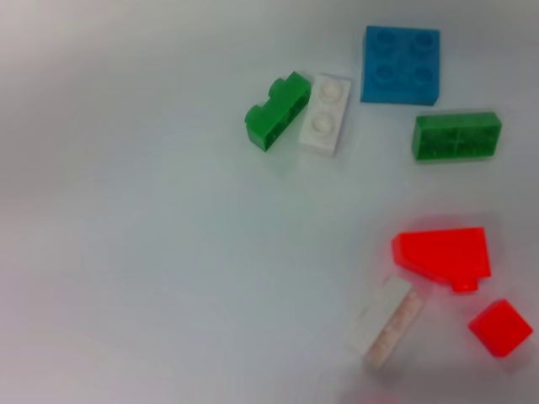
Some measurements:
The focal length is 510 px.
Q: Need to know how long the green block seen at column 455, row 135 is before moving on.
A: About 1.3 inches.
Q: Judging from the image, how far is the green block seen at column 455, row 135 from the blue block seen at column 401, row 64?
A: About 1.5 inches.
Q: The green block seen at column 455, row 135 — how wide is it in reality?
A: About 0.8 inches.
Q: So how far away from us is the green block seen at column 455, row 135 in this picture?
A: About 8.1 inches.
